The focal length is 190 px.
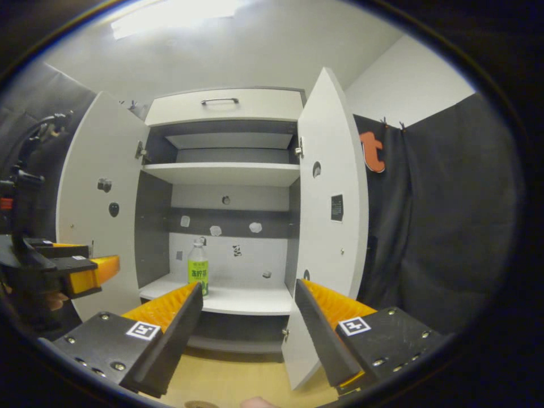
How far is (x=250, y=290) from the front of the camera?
0.594 meters

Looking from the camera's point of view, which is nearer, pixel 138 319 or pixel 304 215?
pixel 138 319

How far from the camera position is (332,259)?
0.843 feet

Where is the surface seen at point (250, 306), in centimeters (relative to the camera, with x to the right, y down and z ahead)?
(-5.3, 34.6, 46.1)

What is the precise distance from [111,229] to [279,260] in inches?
24.44

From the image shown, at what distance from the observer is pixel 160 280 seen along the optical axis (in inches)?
20.61

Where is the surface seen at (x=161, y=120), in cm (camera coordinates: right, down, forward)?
(-31.7, -28.9, 41.3)

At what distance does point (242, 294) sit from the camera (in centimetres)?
55.1

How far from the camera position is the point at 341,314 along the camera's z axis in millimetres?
87

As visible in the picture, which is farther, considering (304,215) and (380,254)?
(380,254)

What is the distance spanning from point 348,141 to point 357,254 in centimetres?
16.4

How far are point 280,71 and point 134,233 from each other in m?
2.222

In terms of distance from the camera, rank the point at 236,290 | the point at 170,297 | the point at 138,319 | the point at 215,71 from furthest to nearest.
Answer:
the point at 215,71, the point at 236,290, the point at 170,297, the point at 138,319

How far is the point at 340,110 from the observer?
226 mm

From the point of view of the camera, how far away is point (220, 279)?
680mm

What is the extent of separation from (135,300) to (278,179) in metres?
0.632

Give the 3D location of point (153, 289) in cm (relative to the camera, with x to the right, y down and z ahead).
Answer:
(-36.6, 31.2, 42.9)

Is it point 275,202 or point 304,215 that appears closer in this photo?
point 304,215

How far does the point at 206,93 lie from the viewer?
0.450 meters

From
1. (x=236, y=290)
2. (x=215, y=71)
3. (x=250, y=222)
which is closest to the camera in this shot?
(x=236, y=290)

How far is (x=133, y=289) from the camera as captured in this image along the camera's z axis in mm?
331

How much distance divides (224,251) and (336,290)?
1.838 ft

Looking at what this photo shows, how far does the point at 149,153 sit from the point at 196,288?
0.502 metres
